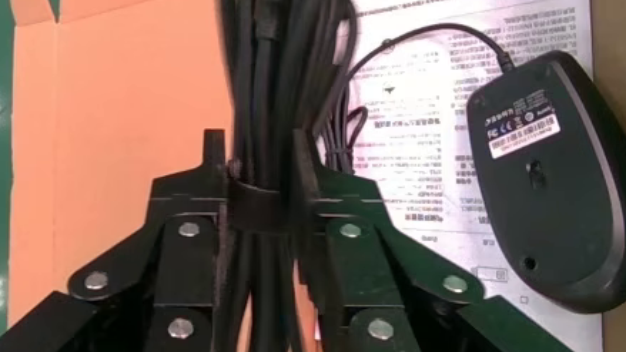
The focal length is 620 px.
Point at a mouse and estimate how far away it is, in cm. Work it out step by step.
Pixel: (562, 177)
Edges: (508, 68), (616, 307)
Size in the image = sqrt((616 - 508)^2 + (307 - 68)^2) = 262 px
Physical size: about 10.6 cm
Distance = focal length * physical size / size in the image = 620 * 10.6 / 262 = 25.1 cm
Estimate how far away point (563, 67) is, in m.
0.256
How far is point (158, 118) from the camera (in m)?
0.431
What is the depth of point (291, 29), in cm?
15.5
